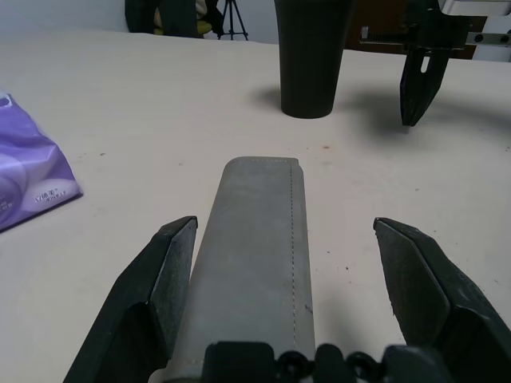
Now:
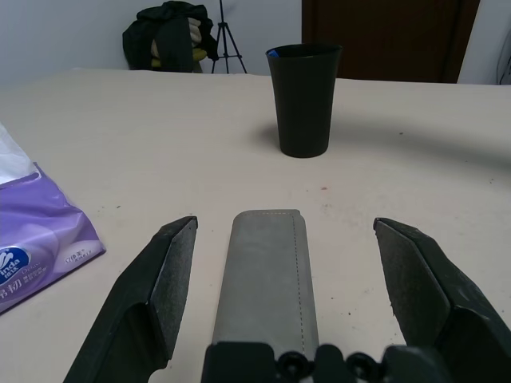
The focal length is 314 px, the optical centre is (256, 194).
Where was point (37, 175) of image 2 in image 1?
[7, 101]
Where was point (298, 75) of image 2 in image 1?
[306, 21]
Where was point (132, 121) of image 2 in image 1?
[127, 77]
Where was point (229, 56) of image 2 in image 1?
[235, 33]
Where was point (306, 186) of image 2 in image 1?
[307, 144]
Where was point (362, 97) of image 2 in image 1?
[371, 68]
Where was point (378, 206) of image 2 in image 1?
[383, 167]
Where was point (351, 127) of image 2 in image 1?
[358, 93]
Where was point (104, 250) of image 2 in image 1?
[81, 194]
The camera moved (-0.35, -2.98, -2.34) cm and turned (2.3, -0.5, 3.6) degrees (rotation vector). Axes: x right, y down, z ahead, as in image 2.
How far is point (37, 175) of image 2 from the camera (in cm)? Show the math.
In image 1: (7, 101)
Lens distortion: small
Corrected for the turn = (7, 101) rotated by (-2.3, 0.5, -3.6) degrees = (9, 131)
Shift in y = 131 - 175 = -44 px
Pixels from centre = 131 - 194 = -63 px
Depth = (focal length × move down - pixels from centre × move ahead) / shift = (314 × (-2.98) - (-63) × (-2.34)) / (-44) = (-935.72 - 147.42) / (-44) = -1083.14 / (-44) = 24.6 cm
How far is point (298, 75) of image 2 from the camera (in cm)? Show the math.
In image 1: (306, 21)
Lens distortion: small
Corrected for the turn = (306, 21) rotated by (-2.3, 0.5, -3.6) degrees = (297, 34)
Shift in y = 34 - 75 = -41 px
Pixels from centre = 34 - 194 = -160 px
Depth = (focal length × move down - pixels from centre × move ahead) / shift = (314 × (-2.98) - (-160) × (-2.34)) / (-41) = (-935.72 - 374.4) / (-41) = -1310.12 / (-41) = 32.0 cm
